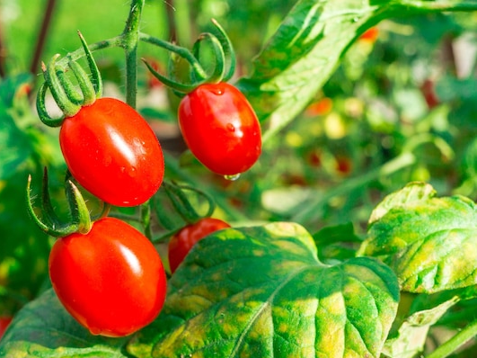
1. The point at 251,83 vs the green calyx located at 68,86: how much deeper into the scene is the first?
7 cm
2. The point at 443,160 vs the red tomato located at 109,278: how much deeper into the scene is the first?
32 cm
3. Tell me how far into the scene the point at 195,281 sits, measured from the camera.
31 cm
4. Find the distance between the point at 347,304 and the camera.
29 cm
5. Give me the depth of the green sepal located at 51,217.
30 cm
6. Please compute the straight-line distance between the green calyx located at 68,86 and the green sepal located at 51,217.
4 cm
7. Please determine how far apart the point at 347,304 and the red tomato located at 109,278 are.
6 cm
